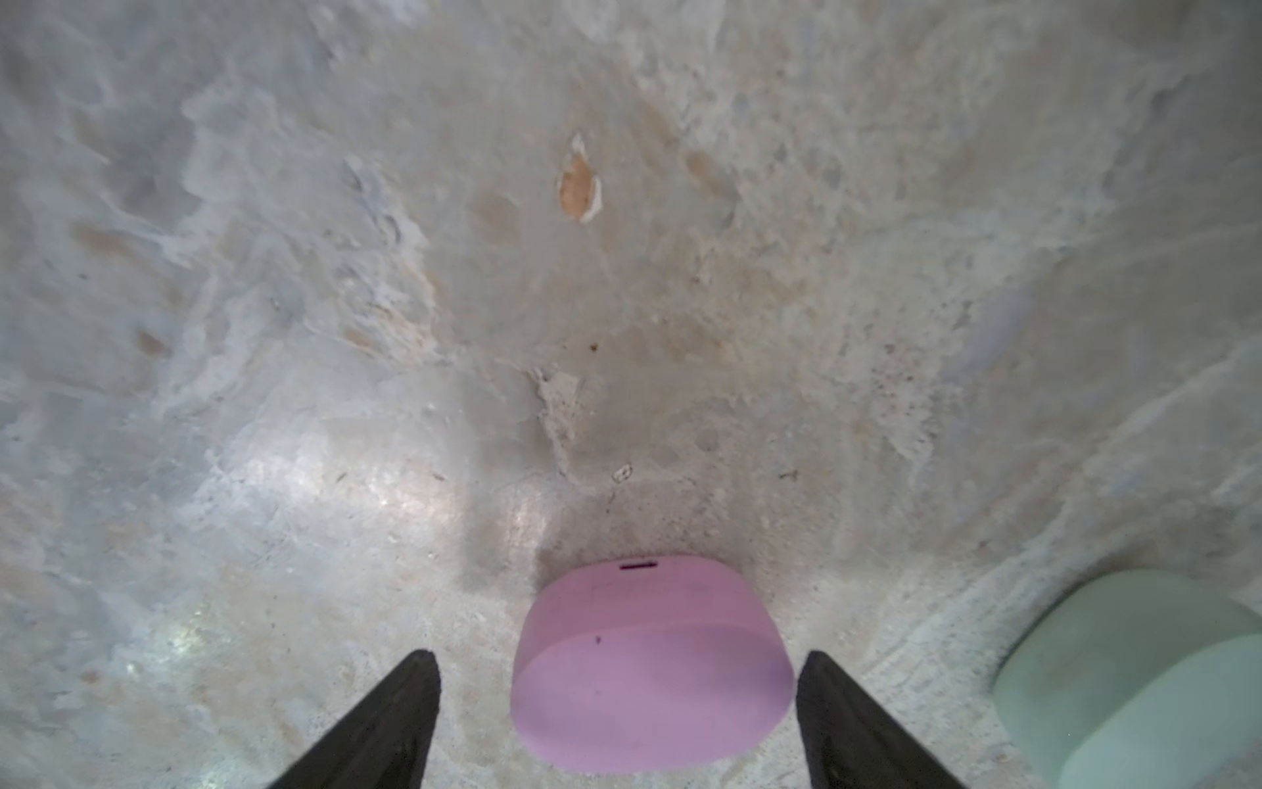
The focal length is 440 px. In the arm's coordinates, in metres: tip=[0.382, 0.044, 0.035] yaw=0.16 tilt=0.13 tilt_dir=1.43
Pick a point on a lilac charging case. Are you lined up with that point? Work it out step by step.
Lilac charging case: pixel (649, 669)
Spot straight below the gripper: (602, 680)
Error right in the picture: about 0.008 m
Error up in the picture: about 0.008 m
Picture right, in the arm's axes = (cos(yaw), sin(yaw)) = (cos(0.16), sin(0.16)) = (0.987, 0.159)
Picture up, in the arm's axes = (-sin(yaw), cos(yaw)) = (-0.159, 0.987)
Move = error right * picture right + error up * picture up = 0.008 * (0.987, 0.159) + 0.008 * (-0.159, 0.987) = (0.007, 0.009) m
Goal = tip + move = (0.382, 0.044) + (0.007, 0.009) = (0.389, 0.053) m
Length of the move = sqrt(0.007^2 + 0.009^2) = 0.011 m
Lined up (within 0.02 m)? 0.011 < 0.02, so yes
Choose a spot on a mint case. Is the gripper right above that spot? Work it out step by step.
Mint case: pixel (1125, 675)
Spot straight below the gripper: (602, 680)
Error right in the picture: about 0.119 m
Error up in the picture: about -0.004 m
Picture right, in the arm's axes = (cos(yaw), sin(yaw)) = (cos(0.16), sin(0.16)) = (0.987, 0.159)
Picture up, in the arm's axes = (-sin(yaw), cos(yaw)) = (-0.159, 0.987)
Move = error right * picture right + error up * picture up = 0.119 * (0.987, 0.159) + (-0.004) * (-0.159, 0.987) = (0.118, 0.015) m
Goal = tip + move = (0.382, 0.044) + (0.118, 0.015) = (0.500, 0.059) m
Length of the move = sqrt(0.118^2 + 0.015^2) = 0.119 m
Lined up (within 0.02 m)? 0.119 >= 0.02, so no
